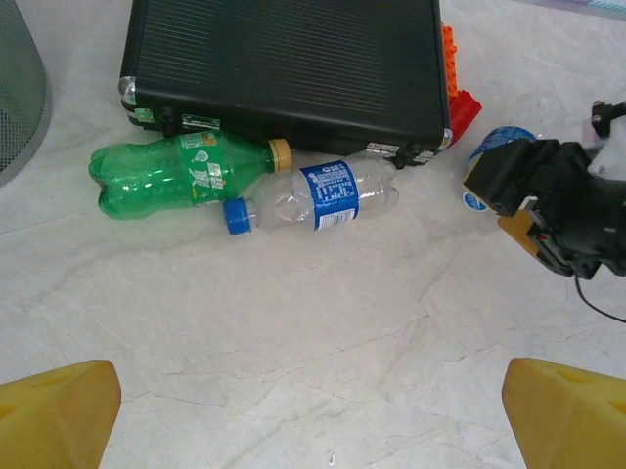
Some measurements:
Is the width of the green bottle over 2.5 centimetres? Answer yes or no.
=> Yes
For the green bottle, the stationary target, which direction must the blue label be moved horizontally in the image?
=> Left
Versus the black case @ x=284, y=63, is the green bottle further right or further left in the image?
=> Left
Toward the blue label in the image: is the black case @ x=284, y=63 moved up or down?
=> Down
